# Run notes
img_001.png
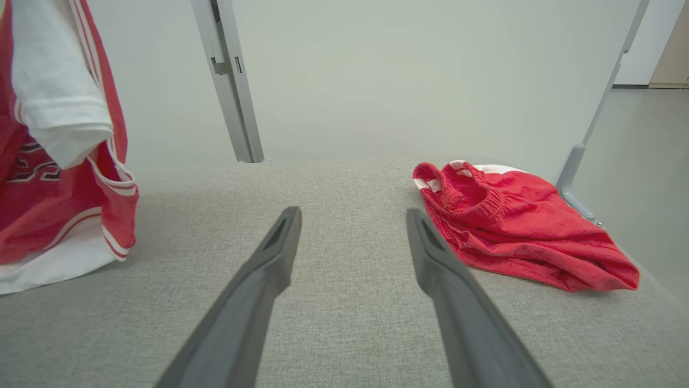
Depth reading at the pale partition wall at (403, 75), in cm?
Approx. 65.7 cm.
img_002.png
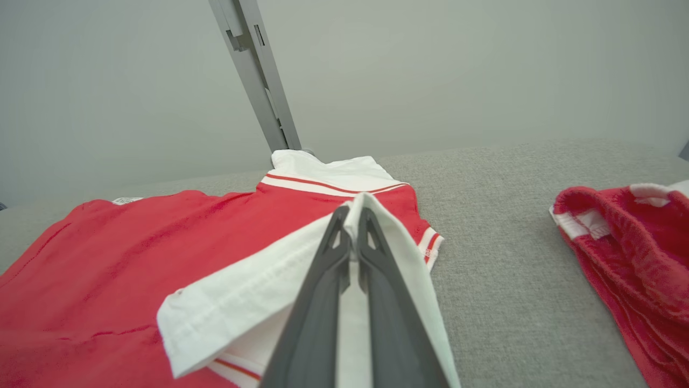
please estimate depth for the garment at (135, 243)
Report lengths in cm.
Approx. 23.7 cm.
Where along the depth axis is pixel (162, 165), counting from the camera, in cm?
Approx. 66.7 cm.
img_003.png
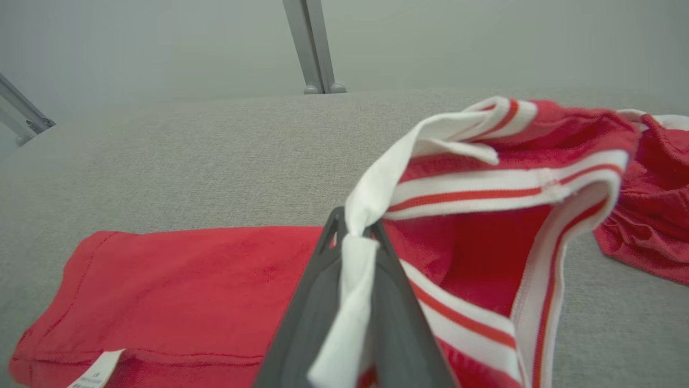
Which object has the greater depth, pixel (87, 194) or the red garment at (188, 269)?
Pixel (87, 194).
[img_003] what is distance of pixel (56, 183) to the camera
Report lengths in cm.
Approx. 33.1 cm.
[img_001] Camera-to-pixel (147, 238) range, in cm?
Approx. 27.3 cm.
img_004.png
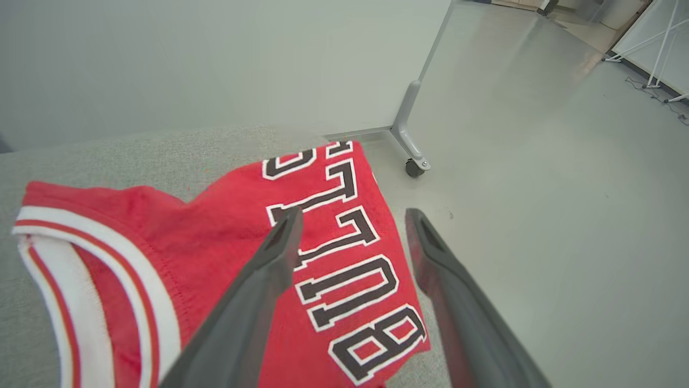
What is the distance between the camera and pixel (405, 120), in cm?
Approx. 86.8 cm.
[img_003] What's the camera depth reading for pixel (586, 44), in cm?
Approx. 52.9 cm.
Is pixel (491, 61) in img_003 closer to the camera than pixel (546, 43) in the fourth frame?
Yes.
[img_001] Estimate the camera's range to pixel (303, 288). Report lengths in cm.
Approx. 22.0 cm.
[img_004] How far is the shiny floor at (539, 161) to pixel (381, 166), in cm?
Approx. 72.2 cm.
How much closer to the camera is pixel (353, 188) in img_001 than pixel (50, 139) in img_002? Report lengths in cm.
27.5 cm.
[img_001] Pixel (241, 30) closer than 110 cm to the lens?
Yes.
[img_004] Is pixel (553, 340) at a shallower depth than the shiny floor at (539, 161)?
Yes.
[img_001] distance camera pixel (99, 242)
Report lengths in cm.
Approx. 24.6 cm.
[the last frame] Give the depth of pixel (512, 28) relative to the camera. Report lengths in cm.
Approx. 225.4 cm.
